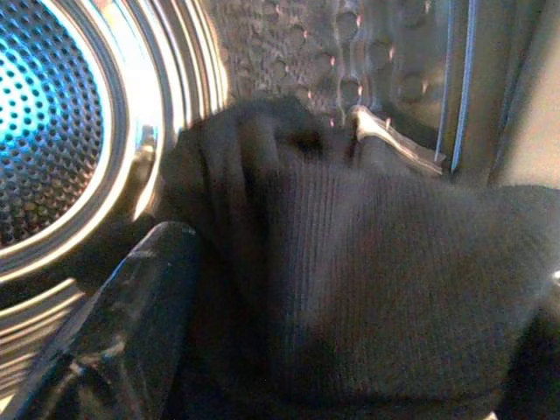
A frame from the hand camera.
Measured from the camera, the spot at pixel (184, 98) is 47 cm away.
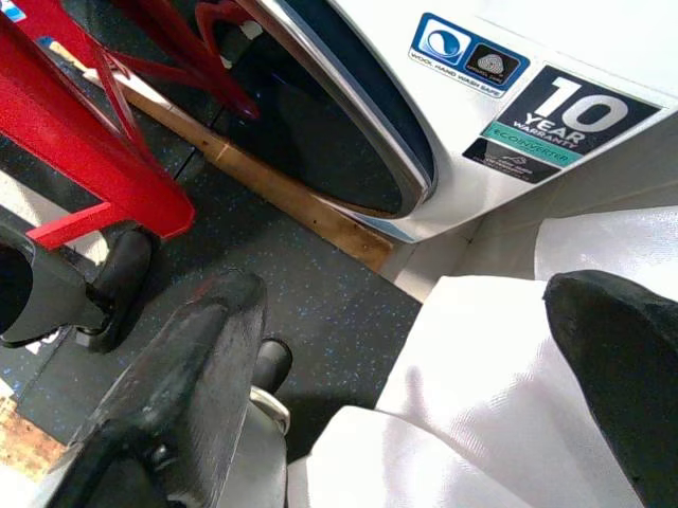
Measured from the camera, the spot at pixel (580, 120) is 18 cm away.
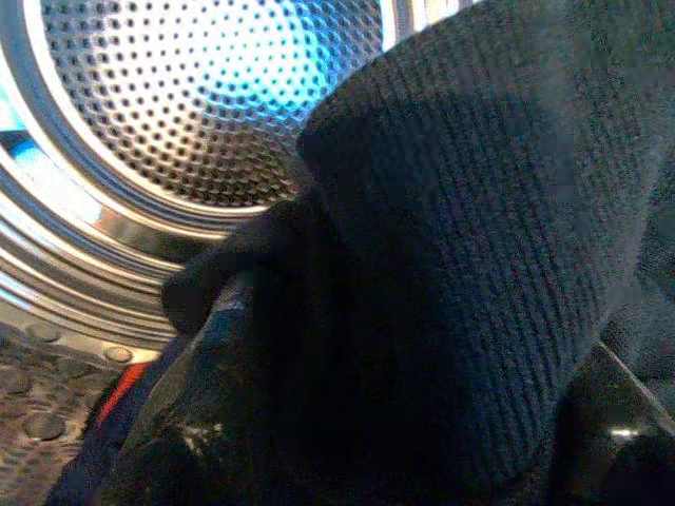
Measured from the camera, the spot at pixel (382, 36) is 44 cm away.
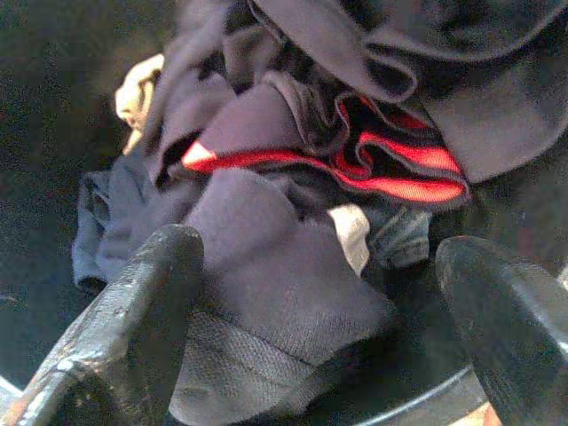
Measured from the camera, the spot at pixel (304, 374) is 10 cm away.
